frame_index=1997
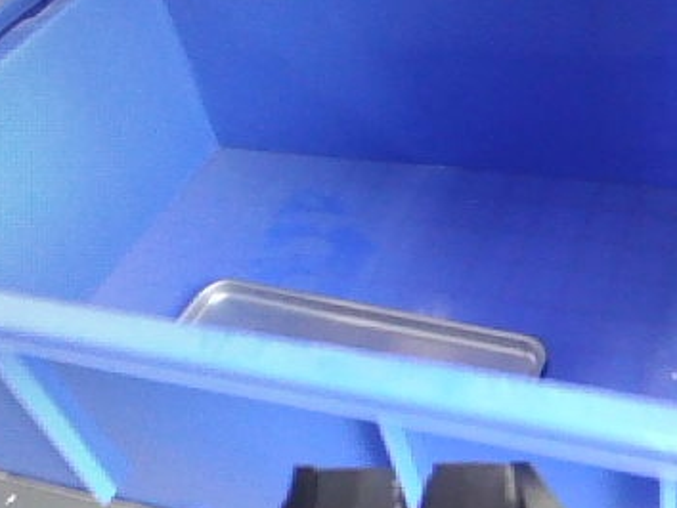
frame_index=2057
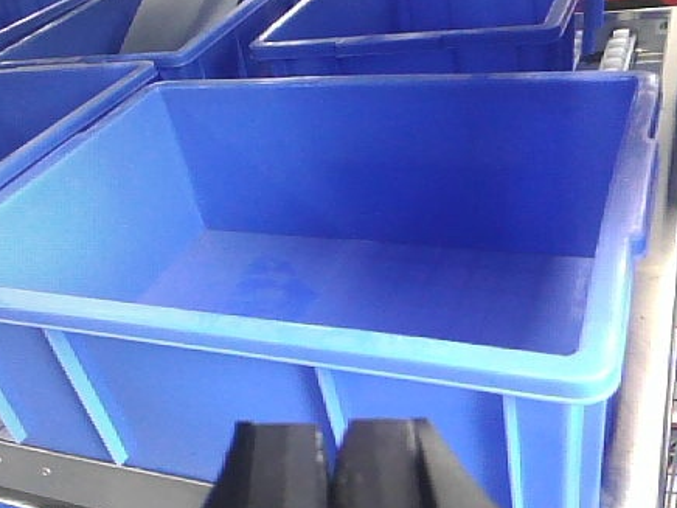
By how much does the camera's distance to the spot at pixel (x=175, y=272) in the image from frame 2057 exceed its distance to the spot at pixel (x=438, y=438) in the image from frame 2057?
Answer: 25.6 inches.
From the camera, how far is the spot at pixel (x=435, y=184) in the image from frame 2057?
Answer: Maybe 26.6 inches.
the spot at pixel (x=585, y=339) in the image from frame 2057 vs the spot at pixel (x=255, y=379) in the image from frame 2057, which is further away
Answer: It's the spot at pixel (x=255, y=379) in the image from frame 2057.
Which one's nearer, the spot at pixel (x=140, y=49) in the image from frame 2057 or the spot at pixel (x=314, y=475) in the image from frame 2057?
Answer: That would be the spot at pixel (x=314, y=475) in the image from frame 2057.
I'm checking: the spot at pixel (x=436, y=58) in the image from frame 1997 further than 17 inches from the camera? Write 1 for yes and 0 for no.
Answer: 1
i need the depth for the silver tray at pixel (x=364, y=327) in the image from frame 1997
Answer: The depth is 21.9 inches.
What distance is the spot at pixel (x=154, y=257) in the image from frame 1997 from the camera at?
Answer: Approximately 25.9 inches.
